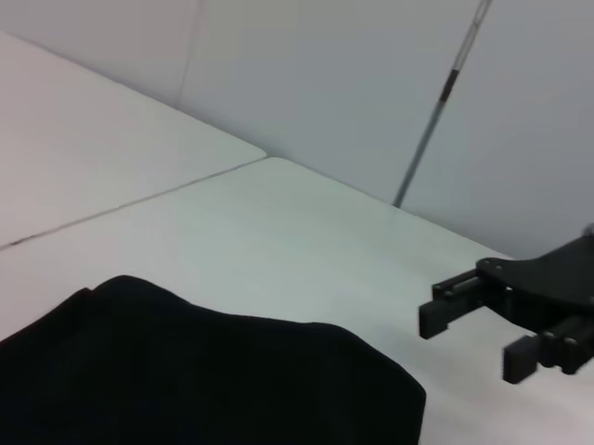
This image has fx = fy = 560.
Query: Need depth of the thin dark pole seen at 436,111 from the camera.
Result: 29.4 inches
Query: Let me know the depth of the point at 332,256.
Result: 23.4 inches
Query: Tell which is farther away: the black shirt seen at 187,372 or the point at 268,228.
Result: The point at 268,228
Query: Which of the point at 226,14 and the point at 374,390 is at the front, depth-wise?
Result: The point at 374,390
